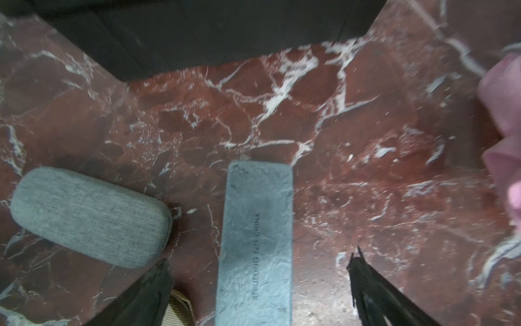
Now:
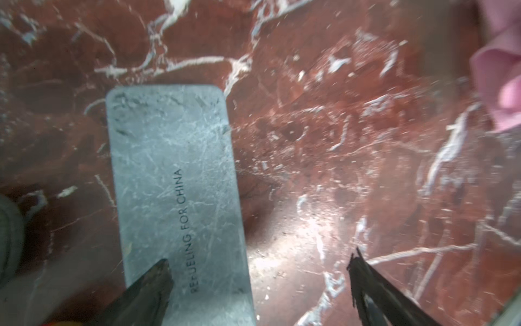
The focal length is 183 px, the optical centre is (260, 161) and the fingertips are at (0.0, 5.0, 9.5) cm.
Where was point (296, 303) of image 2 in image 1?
out of view
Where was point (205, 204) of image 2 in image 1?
[270, 240]
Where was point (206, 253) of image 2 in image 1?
[265, 274]
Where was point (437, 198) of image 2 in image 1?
[495, 296]
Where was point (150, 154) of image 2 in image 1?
[245, 201]
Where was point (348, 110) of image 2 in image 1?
[390, 189]
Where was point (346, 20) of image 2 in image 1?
[393, 118]
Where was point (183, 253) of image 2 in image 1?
[251, 269]
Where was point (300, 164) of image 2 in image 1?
[342, 226]
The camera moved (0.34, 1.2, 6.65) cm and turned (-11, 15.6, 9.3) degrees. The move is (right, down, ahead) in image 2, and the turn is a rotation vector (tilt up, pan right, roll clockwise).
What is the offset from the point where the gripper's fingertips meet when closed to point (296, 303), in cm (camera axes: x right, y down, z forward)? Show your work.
Same point in image 1: out of view, so can't triangulate
Depth ≈ 15.3 cm
Right of the camera ≈ 3.0 cm
Down from the camera ≈ 11.1 cm
Offset = (right, down, depth) - fingertips = (3.0, 11.1, 15.3) - (0.0, 5.0, 9.5) = (3.0, 6.1, 5.8) cm
If I closed now, would that point be between the fingertips? no
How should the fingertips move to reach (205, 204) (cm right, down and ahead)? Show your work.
Same point in image 1: (270, 240)
Lens distortion: small
Corrected for the turn = (270, 240) rotated by (11, -15.6, -9.3) degrees = (230, 203)
Parallax in x = 230 - 205 = 25 px
Pixels from centre = 230 - 260 = -30 px
Depth = (focal length · move right - pixels from centre · move ahead) / parallax = (183 · 0.34 - (-30) · 6.65) / 25 = (62.22 - (-199.5)) / 25 = 261.72 / 25 = 10.5 cm
Right of the camera ≈ -3.1 cm
Down from the camera ≈ 2.3 cm
Offset = (right, down, depth) - fingertips = (-3.1, 2.3, 10.5) - (0.0, 5.0, 9.5) = (-3.1, -2.7, 1.0) cm
If I closed now, would that point be between the fingertips? no
